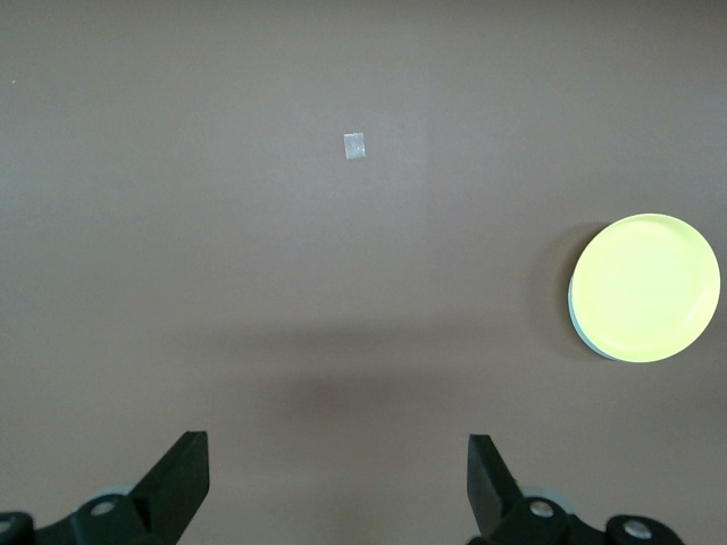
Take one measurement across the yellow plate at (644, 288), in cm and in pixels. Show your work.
Actual span: about 18.9 cm
Edges: (645, 215), (645, 361)
Span in pixels = 361 - 215 = 146 px
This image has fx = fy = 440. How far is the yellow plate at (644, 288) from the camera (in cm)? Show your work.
Depth = focal length * actual span / span in pixels = 440 * 18.9 / 146 = 57.0 cm
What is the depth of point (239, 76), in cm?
52.9
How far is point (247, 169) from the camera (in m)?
0.543
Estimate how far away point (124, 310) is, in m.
0.563
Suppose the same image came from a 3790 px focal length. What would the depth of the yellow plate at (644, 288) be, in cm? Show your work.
Depth = focal length * actual span / span in pixels = 3790 * 18.9 / 146 = 490.6 cm
